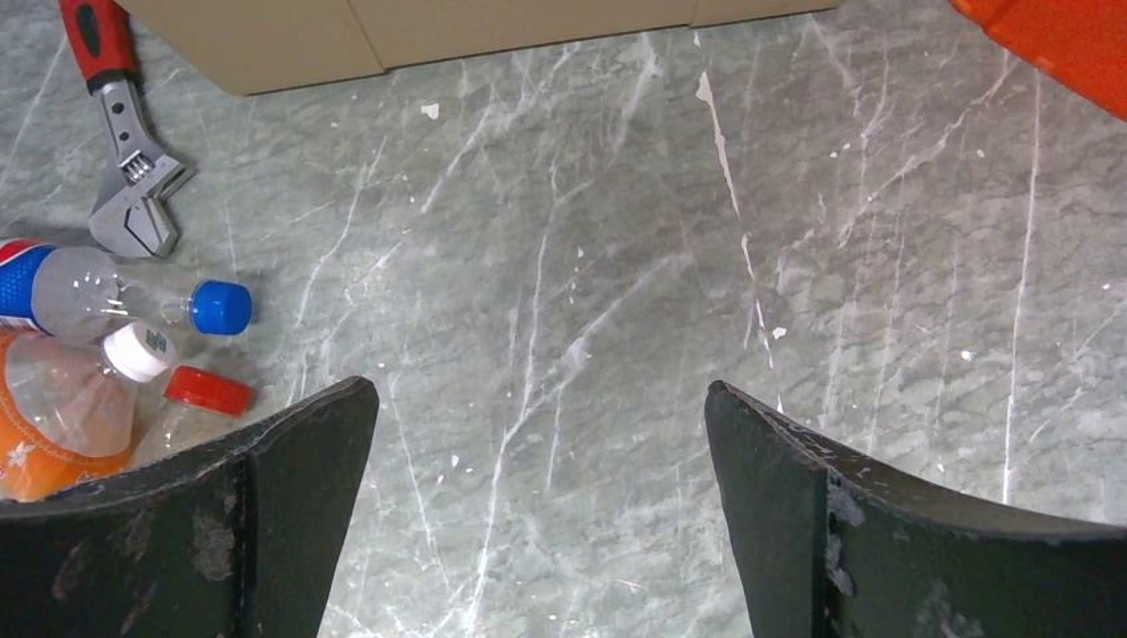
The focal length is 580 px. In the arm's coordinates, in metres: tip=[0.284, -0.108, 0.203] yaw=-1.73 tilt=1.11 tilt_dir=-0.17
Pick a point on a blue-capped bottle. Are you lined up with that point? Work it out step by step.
Blue-capped bottle: pixel (76, 291)
Spot straight below the gripper: (547, 424)
Error right in the picture ≈ -0.251 m
Error up in the picture ≈ 0.065 m
Picture right, in the arm's axes = (cos(yaw), sin(yaw)) = (cos(-1.73), sin(-1.73)) = (-0.159, -0.987)
Picture up, in the arm's axes = (-sin(yaw), cos(yaw)) = (0.987, -0.159)
Move = error right × picture right + error up × picture up = -0.251 × (-0.159, -0.987) + 0.065 × (0.987, -0.159) = (0.104, 0.237) m
Target = tip + move = (0.284, -0.108) + (0.104, 0.237) = (0.388, 0.129) m
Length of the move = √(0.104² + 0.237²) = 0.259 m
Lined up (within 0.02 m)? 0.259 ≥ 0.02, so no
